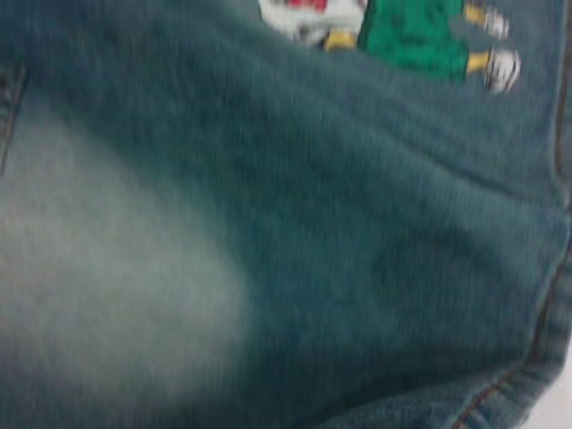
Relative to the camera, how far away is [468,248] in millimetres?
244

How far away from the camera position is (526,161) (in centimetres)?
26.5

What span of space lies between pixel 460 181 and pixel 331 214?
0.064 meters

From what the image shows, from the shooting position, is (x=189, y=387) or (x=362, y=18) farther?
(x=362, y=18)

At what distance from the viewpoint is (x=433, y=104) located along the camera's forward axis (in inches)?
10.68

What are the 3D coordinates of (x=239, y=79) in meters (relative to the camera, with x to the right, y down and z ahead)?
(-0.024, -0.063, 0.248)

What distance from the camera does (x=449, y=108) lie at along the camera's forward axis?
271 millimetres

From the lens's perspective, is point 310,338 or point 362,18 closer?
point 310,338

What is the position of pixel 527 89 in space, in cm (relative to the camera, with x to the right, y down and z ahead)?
(12.0, -6.5, 28.0)

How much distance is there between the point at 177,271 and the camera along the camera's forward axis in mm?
229

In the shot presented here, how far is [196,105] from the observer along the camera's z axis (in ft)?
0.815

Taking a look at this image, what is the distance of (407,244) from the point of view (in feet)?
0.795

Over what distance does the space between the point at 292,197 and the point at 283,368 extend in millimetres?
75

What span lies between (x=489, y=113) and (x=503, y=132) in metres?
0.012

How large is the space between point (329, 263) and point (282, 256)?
2.1 cm

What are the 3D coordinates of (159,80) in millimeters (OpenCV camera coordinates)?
(-60, -61, 247)

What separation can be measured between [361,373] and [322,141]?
0.104 metres

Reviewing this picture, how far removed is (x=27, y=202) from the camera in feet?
0.756

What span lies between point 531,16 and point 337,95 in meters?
0.123

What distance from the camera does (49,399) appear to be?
206mm
